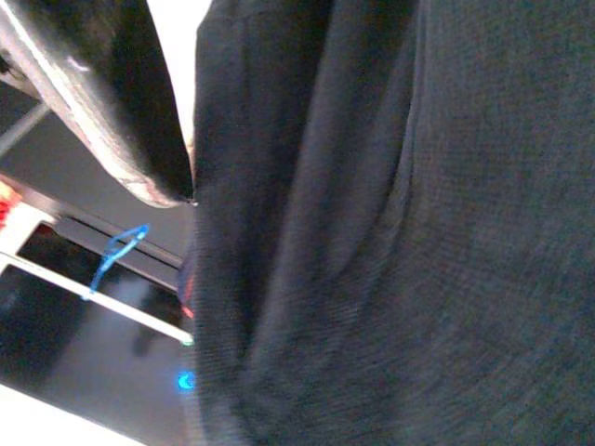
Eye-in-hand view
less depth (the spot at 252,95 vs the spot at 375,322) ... the spot at 375,322
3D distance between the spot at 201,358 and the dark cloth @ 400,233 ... 0.045 meters
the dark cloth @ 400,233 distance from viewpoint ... 0.073 meters
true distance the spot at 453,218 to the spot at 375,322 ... 0.023 meters
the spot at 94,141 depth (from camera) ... 0.070 meters
